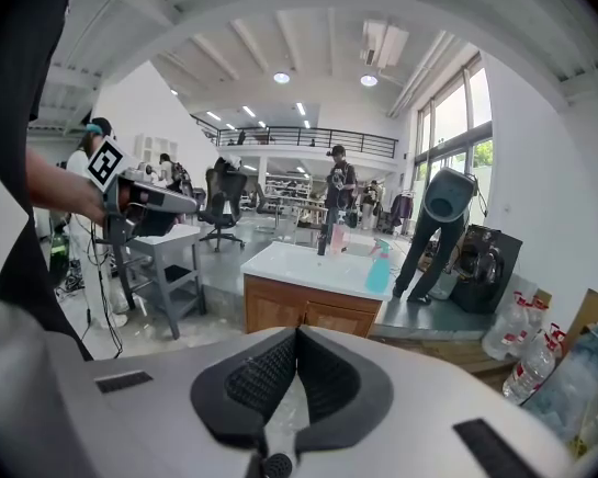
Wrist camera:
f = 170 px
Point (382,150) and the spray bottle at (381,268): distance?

7.29 m

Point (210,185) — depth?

1.82 m

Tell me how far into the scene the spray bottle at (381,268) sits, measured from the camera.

0.60 m

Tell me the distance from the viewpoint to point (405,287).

1.53 m

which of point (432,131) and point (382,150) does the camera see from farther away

Point (382,150)

